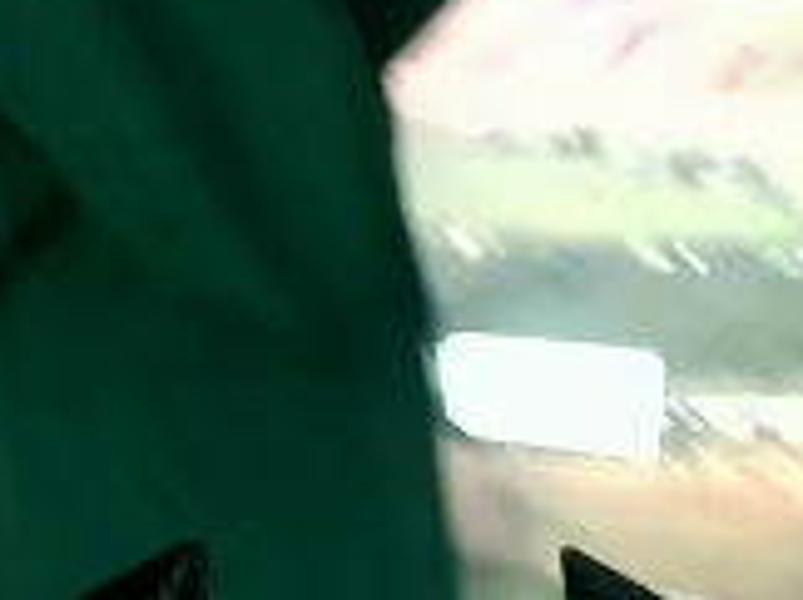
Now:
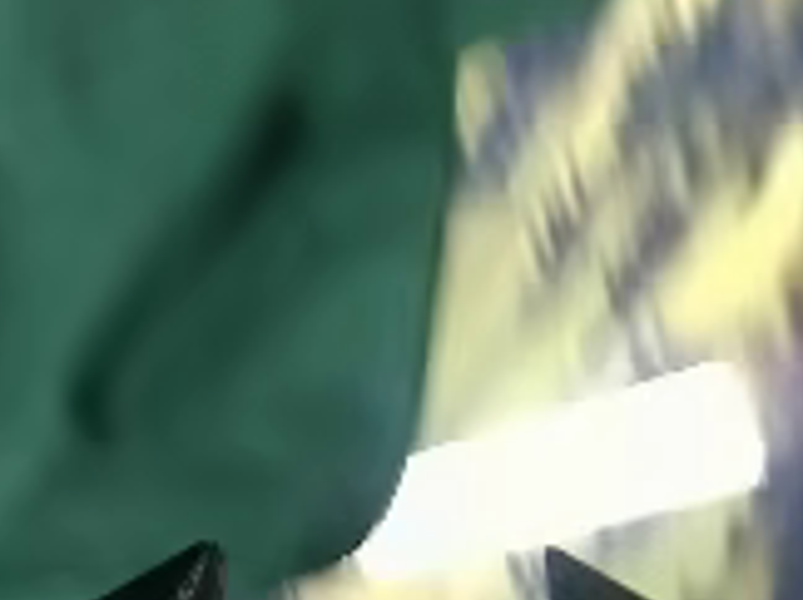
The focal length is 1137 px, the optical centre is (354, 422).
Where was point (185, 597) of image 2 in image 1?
on the gripper
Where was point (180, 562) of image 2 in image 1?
on the gripper
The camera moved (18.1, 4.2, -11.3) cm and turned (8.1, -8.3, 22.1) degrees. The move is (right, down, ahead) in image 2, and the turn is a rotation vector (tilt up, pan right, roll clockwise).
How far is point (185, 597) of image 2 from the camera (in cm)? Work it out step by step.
Same point in image 1: it moves with the camera, so can't triangulate
Depth by eye ≈ 14.4 cm
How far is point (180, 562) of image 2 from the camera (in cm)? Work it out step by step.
Same point in image 1: it moves with the camera, so can't triangulate
Depth by eye ≈ 15.6 cm
